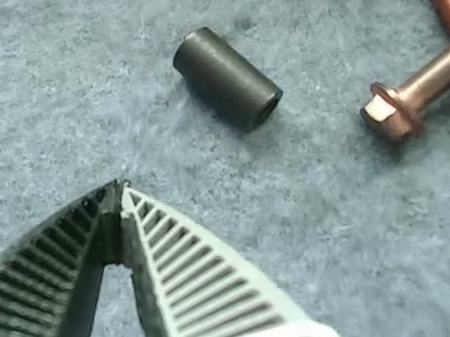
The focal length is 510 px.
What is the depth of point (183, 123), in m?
0.176
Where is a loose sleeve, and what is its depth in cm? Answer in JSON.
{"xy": [228, 77], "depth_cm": 16.2}
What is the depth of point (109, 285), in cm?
16.3
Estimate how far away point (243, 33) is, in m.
0.182
